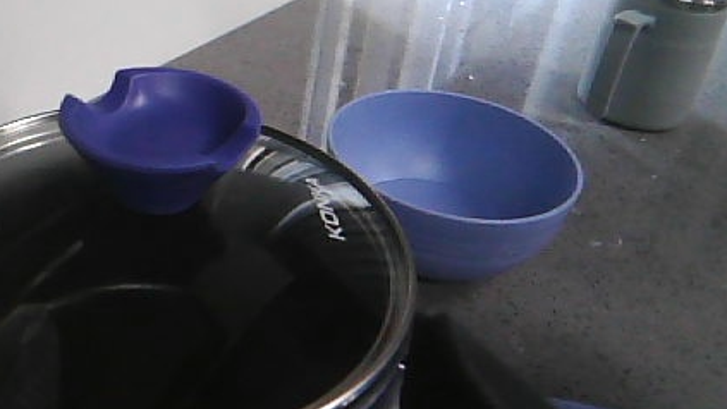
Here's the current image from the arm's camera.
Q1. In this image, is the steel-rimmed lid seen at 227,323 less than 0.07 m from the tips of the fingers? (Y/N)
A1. N

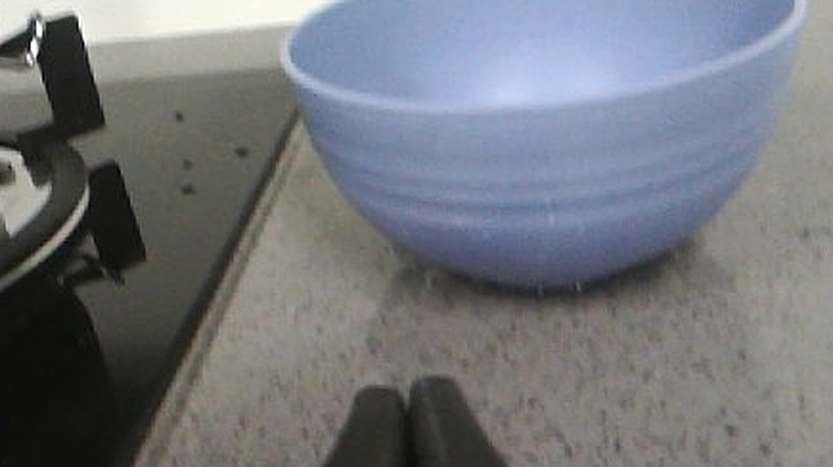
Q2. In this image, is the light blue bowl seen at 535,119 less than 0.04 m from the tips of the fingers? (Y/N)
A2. N

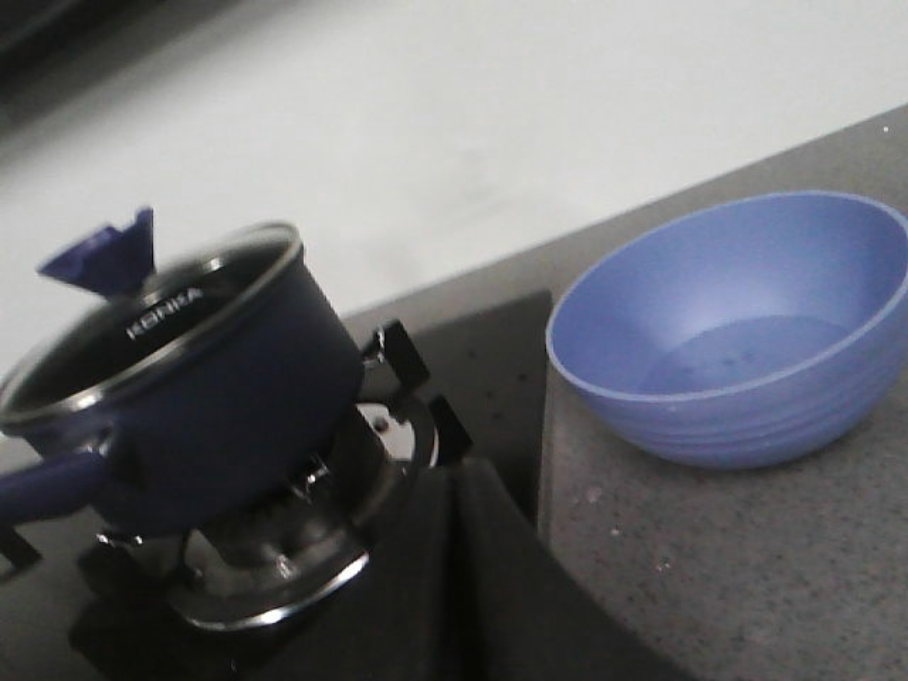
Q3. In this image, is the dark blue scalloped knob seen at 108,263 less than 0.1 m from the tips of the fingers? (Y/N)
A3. N

